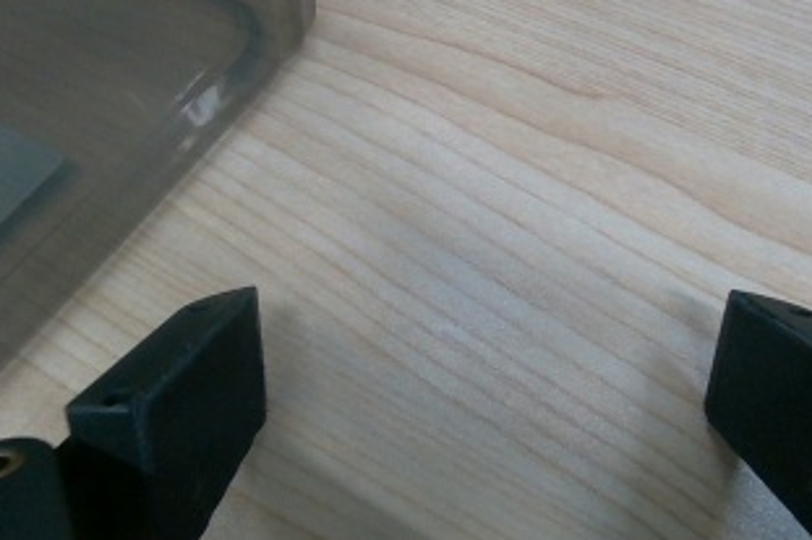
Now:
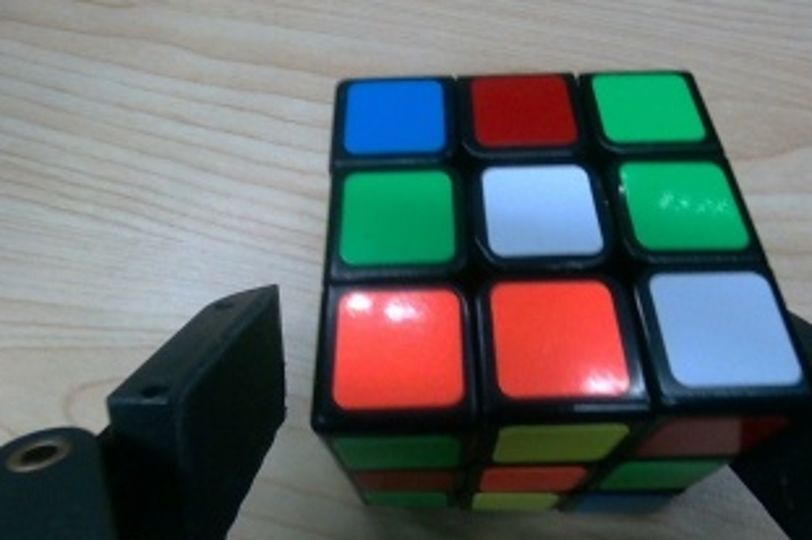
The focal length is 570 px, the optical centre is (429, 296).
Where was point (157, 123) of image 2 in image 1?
[660, 324]
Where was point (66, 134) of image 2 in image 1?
[524, 303]
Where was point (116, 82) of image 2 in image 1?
[588, 226]
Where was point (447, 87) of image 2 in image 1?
out of view
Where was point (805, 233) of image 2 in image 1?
out of view
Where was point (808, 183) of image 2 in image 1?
out of view
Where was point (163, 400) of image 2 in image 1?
on the gripper
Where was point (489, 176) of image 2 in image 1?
out of view
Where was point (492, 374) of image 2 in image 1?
out of view
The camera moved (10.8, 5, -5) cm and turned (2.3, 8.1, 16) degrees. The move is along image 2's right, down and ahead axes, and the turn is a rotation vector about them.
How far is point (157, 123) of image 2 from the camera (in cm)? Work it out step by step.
Same point in image 1: (660, 324)
Lens distortion: small
With the camera's turn undone = (660, 324) rotated by (-2.3, -8.1, -16) degrees = (574, 294)
Shift in x = 574 - 157 = 417 px
Pixels from centre = 574 - 429 = 145 px
Depth = (focal length * move right - pixels from centre * move ahead) / shift = (570 * 10.8 - 145 * (-5)) / 417 = (6156 - (-725)) / 417 = 6881 / 417 = 16.5 cm
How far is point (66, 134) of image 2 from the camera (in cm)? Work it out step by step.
Same point in image 1: (524, 303)
Lens distortion: small
With the camera's turn undone = (524, 303) rotated by (-2.3, -8.1, -16) degrees = (445, 310)
Shift in x = 445 - 66 = 379 px
Pixels from centre = 445 - 429 = 16 px
Depth = (focal length * move right - pixels from centre * move ahead) / shift = (570 * 10.8 - 16 * (-5)) / 379 = (6156 - (-80)) / 379 = 6236 / 379 = 16.5 cm
